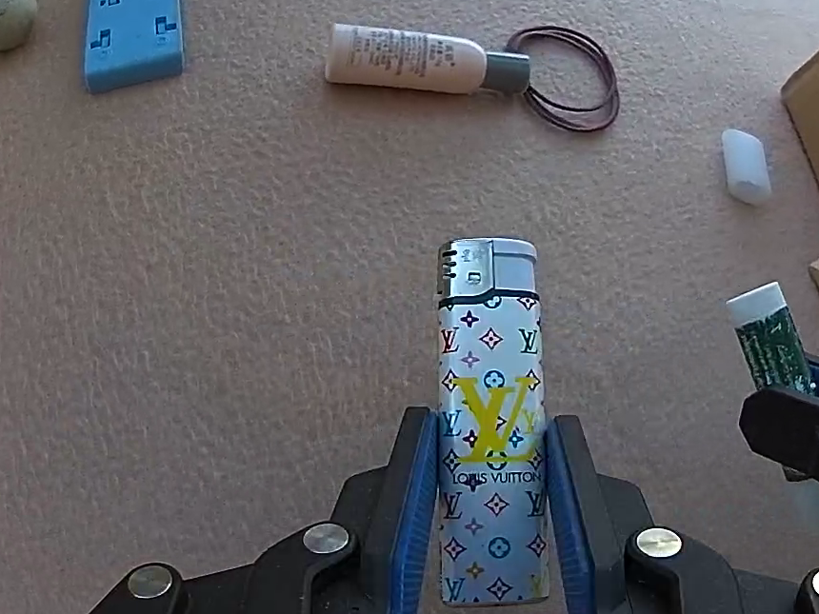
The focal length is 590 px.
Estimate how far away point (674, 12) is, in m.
0.272
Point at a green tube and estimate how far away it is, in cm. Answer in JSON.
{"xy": [770, 339], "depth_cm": 12.9}
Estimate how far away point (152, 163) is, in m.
0.158
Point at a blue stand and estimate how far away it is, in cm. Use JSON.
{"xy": [134, 15], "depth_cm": 16.7}
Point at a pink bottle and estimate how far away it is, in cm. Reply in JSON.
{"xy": [409, 60], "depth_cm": 18.3}
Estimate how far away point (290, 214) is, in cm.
16.7
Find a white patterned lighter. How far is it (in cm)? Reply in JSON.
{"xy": [491, 386], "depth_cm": 11.9}
